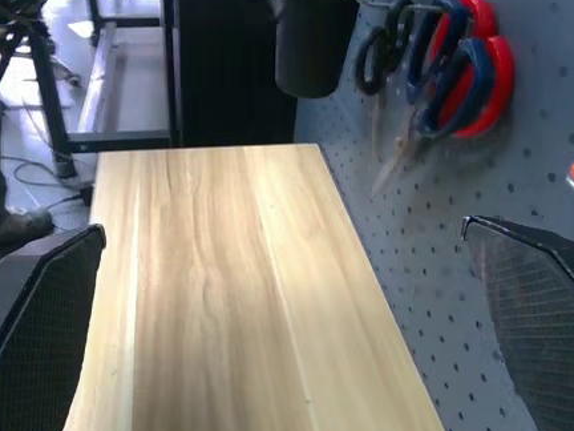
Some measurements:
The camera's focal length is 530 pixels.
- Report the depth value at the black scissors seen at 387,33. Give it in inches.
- roughly 15.9 inches
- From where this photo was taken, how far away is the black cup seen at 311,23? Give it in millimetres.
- roughly 419 millimetres
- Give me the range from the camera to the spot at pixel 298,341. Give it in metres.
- roughly 0.458 metres
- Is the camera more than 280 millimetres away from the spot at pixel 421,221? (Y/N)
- Y
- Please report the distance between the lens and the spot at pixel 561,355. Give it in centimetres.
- roughly 8.0 centimetres
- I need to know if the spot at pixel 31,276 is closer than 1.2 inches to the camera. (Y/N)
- N
